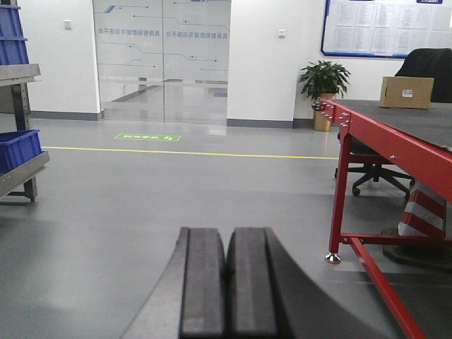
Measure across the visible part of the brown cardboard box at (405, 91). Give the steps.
Actual span ≈ 24.1 cm
Opposite edges: (382, 91), (431, 93)
Span in pixels = √((431 − 382)² + (93 − 91)²) = 49 px
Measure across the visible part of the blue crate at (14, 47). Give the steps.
Actual span ≈ 13.9 cm
Opposite edges: (14, 38), (14, 63)
Span in pixels = 63 − 38 = 25 px
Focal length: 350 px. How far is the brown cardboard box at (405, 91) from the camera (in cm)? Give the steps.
Depth = focal length × actual span ÷ span in pixels = 350 × 24.1 ÷ 49 = 172.1 cm
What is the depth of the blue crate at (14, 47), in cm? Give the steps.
Depth = focal length × actual span ÷ span in pixels = 350 × 13.9 ÷ 25 = 194.6 cm
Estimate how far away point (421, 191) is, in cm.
181.2
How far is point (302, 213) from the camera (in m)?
2.340
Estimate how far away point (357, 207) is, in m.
2.474
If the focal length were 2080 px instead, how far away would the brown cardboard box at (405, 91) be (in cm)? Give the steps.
Depth = focal length × actual span ÷ span in pixels = 2080 × 24.1 ÷ 49 = 1023.0 cm
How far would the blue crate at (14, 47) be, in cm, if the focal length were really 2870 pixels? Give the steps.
Depth = focal length × actual span ÷ span in pixels = 2870 × 13.9 ÷ 25 = 1595.7 cm
